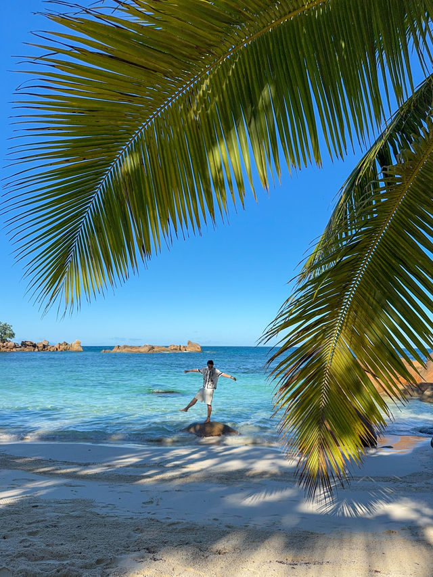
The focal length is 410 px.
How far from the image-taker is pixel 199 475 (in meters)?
6.26

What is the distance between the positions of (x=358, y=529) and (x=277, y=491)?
147cm

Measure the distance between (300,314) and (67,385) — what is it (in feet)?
77.3

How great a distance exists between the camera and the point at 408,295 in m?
2.15

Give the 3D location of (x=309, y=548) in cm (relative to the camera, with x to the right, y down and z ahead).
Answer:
(83, 233, 367)

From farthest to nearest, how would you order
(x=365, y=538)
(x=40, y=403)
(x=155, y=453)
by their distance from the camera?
(x=40, y=403) → (x=155, y=453) → (x=365, y=538)

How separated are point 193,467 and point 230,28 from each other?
21.3ft

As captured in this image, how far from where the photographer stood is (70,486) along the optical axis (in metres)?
5.57

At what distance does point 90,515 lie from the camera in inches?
171

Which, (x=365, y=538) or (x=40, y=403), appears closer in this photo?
(x=365, y=538)

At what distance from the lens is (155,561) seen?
326 cm

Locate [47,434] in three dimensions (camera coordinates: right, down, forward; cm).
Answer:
(-411, 356, 996)

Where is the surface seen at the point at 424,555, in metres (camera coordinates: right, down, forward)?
(1.81, 2.31, 3.55)

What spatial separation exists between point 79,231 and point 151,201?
0.39m

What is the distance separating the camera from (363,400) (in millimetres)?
2289

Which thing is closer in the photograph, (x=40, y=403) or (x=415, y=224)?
(x=415, y=224)

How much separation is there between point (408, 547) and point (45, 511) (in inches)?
144

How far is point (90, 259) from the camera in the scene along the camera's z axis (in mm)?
2061

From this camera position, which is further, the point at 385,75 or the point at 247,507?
the point at 247,507

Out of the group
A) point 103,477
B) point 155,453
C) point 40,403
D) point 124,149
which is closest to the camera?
point 124,149

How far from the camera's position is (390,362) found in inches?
85.3

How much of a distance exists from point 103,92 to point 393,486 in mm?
6379

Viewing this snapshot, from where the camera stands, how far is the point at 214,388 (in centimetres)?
1145
